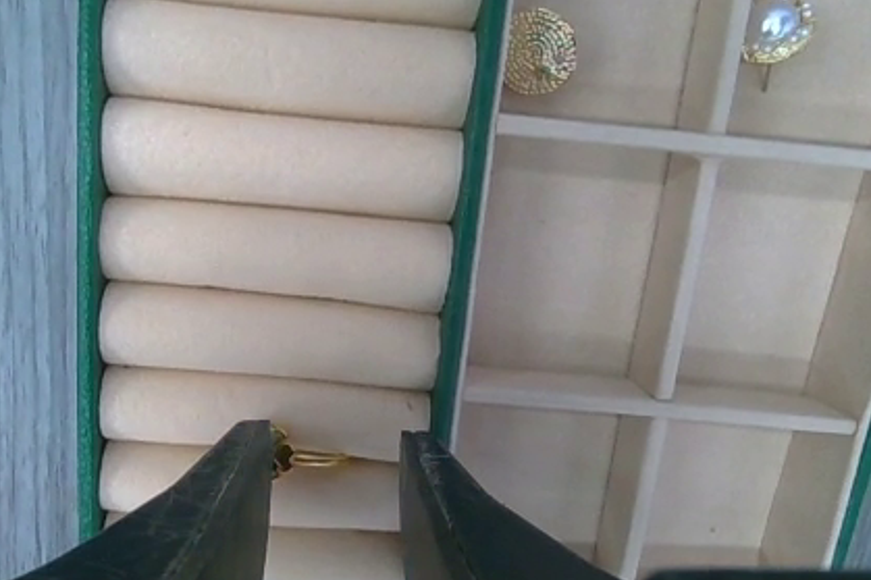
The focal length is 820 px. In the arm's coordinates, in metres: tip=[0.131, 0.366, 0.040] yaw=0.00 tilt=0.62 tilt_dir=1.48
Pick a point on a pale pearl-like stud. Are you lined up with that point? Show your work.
Pale pearl-like stud: pixel (780, 30)
Where the gripper would land if it went straight down: (329, 438)
Offset right in the picture ≈ 0.080 m
Offset up in the picture ≈ 0.075 m
Picture right, in the arm's axes = (cos(yaw), sin(yaw)) = (cos(0.00), sin(0.00)) = (1.000, 0.000)
Picture up, in the arm's axes = (-sin(yaw), cos(yaw)) = (0.000, 1.000)
Move = offset right × picture right + offset up × picture up = 0.080 × (1.000, 0.000) + 0.075 × (0.000, 1.000) = (0.080, 0.075) m
Goal = tip + move = (0.131, 0.366) + (0.080, 0.075) = (0.211, 0.441) m
Length of the move = √(0.080² + 0.075²) = 0.110 m
Lined up (within 0.02 m)? 0.110 ≥ 0.02, so no
